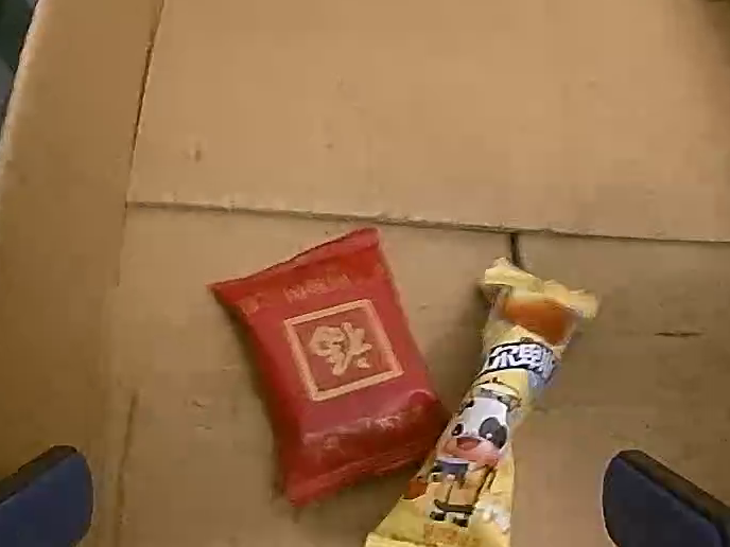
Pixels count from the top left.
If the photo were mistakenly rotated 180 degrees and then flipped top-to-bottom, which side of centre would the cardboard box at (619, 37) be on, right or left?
left
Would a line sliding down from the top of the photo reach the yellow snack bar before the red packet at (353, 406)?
no
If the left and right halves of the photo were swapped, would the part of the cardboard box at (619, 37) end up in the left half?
yes
